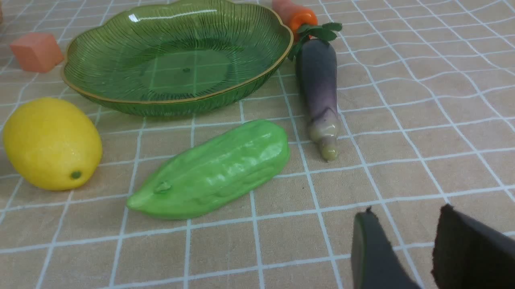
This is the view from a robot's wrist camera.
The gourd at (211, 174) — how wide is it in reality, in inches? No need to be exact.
About 2 in.
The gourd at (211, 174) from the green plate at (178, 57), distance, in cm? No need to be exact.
About 26 cm.
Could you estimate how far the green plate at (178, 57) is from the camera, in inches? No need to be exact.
About 18 in.
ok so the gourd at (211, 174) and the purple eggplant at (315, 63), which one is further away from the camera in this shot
The purple eggplant.
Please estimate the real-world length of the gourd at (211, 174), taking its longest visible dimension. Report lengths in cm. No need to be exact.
About 12 cm.
